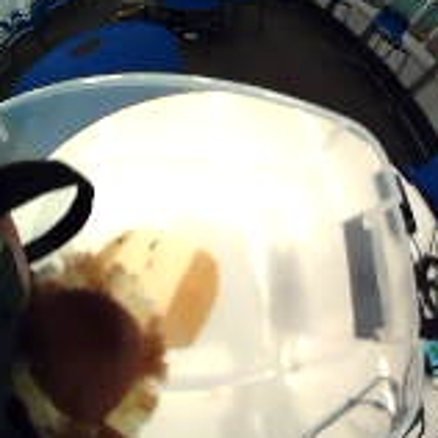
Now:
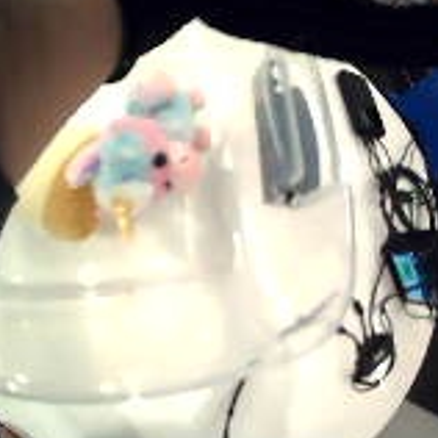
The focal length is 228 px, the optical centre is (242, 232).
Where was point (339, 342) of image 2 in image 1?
[376, 419]
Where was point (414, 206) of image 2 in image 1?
out of view
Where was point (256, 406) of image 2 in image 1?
out of view
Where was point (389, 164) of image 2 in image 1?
[419, 256]
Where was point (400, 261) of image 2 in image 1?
[429, 344]
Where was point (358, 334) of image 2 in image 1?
[392, 410]
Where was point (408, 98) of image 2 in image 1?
[427, 170]
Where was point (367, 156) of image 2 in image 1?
[403, 255]
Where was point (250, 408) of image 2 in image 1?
out of view
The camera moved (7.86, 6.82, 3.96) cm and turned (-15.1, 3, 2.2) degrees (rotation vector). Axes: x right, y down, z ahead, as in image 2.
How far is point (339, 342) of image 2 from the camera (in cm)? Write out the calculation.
Match in image 1: (376, 419)
Lens distortion: too large to triangulate
Depth: about 30.4 cm
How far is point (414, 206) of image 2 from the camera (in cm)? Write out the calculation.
Match in image 1: out of view, so can't triangulate
Depth: about 39.6 cm
